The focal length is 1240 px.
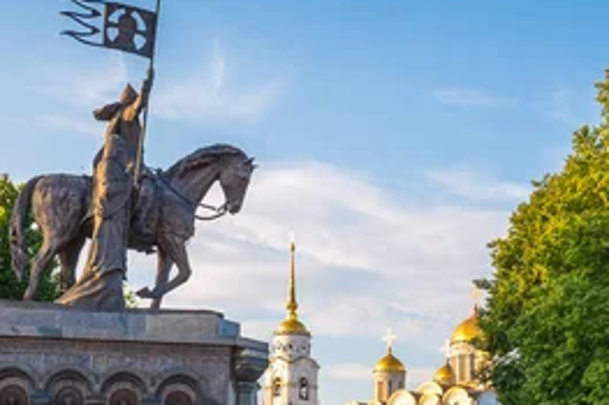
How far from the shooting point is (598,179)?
32.8 metres

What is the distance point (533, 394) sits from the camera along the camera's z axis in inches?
1305

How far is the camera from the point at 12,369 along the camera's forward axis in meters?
16.8

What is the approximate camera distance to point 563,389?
32.2 meters

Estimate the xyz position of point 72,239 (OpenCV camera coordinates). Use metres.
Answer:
(-3.41, 0.55, 18.36)

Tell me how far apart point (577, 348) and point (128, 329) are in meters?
16.7

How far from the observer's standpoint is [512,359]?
39766mm

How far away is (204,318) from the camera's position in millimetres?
17339

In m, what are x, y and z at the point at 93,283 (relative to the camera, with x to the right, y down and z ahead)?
(-3.01, 1.17, 17.78)

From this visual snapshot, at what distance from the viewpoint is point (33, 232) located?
131 ft

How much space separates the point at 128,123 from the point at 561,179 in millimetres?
22578

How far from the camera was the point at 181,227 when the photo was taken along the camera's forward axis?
18448mm

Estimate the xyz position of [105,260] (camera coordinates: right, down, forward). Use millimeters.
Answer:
(-2853, 836, 17823)

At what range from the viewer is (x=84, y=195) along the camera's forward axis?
18189 millimetres
